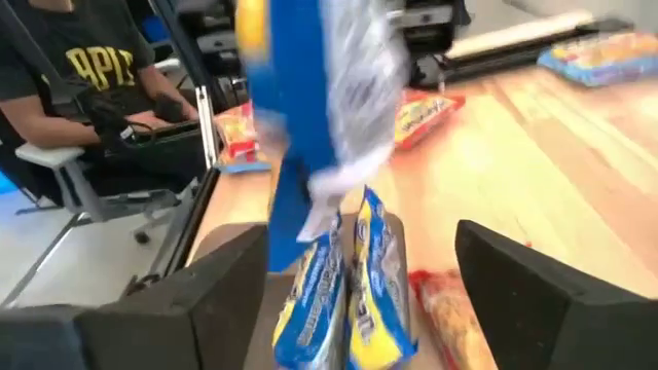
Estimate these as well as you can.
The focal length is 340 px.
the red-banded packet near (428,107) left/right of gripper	right
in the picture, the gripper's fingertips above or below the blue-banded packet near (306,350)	above
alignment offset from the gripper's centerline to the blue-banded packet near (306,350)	left 2 cm; down 11 cm
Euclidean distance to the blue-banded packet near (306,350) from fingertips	12 cm
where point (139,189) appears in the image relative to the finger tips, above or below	above
